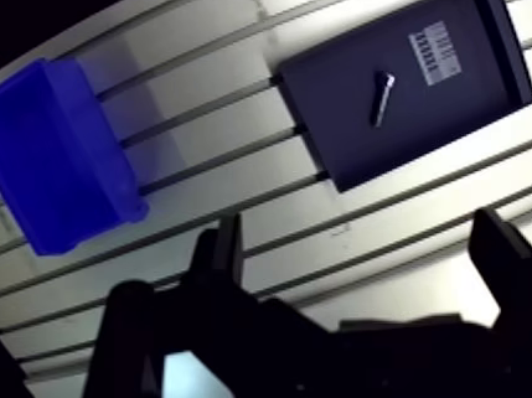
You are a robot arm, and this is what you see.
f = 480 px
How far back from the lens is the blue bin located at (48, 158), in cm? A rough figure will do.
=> About 44 centimeters
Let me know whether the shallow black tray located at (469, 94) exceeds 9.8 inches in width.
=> No
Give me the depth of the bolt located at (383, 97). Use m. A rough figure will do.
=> About 0.41 meters
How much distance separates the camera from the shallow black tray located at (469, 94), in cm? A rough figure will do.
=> About 42 centimeters
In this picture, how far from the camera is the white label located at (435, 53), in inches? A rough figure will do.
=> About 16 inches
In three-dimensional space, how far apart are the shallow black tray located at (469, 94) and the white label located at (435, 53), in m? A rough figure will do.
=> About 0.05 meters
